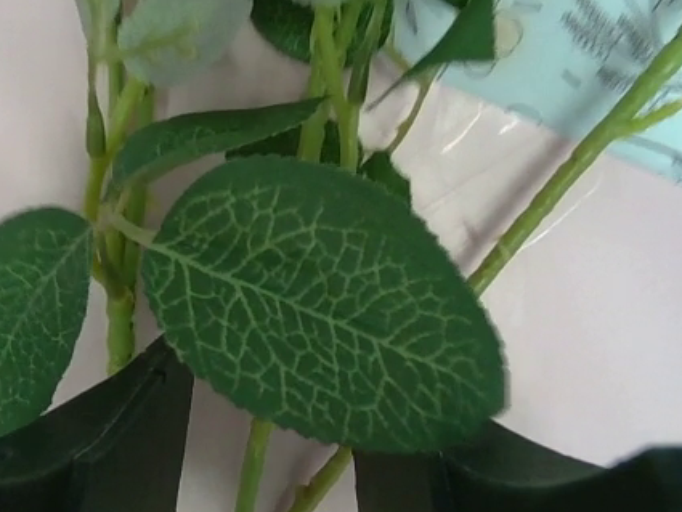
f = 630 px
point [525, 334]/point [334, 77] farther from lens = Point [525, 334]
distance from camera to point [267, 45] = 15.1 cm
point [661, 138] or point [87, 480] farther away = Point [661, 138]
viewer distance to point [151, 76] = 10.8 cm
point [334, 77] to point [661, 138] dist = 9.0 cm
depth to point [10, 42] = 14.5 cm
